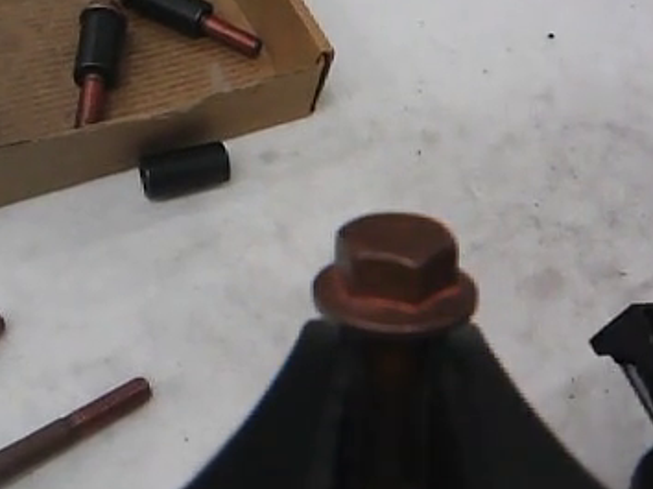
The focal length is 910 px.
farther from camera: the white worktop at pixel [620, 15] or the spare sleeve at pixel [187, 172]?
white worktop
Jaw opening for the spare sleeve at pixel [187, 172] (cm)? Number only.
1.9
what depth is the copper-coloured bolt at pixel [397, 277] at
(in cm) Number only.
10.7
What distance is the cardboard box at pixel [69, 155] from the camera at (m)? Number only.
0.347
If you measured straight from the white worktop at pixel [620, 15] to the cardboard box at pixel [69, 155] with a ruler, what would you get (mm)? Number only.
308
